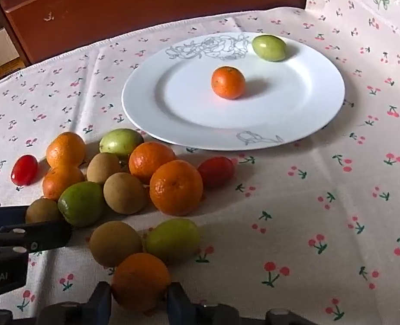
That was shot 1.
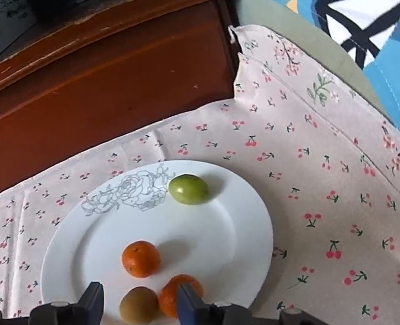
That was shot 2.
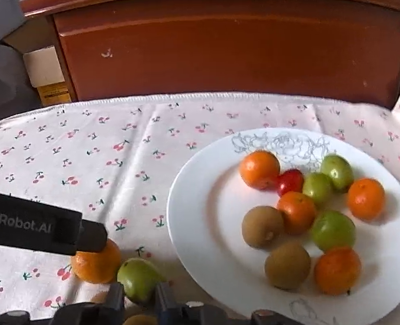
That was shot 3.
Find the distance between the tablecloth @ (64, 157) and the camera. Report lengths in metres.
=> 0.329
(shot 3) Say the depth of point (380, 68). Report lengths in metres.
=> 0.344
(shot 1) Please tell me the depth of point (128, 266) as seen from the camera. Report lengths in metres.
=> 0.135
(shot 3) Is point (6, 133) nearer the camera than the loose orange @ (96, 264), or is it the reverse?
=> loose orange @ (96, 264)
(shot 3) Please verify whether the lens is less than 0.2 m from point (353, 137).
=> nope
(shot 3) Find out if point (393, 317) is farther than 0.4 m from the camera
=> nope
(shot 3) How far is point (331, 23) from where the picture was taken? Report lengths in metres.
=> 0.322
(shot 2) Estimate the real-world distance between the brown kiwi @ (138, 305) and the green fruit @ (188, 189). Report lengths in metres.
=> 0.113
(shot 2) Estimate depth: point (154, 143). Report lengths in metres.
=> 0.387
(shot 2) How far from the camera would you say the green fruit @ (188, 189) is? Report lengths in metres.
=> 0.283
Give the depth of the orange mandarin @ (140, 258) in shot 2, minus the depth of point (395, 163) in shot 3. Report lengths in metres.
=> -0.059
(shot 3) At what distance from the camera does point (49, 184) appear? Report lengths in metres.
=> 0.294
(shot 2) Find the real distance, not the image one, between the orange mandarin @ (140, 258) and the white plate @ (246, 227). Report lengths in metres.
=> 0.088
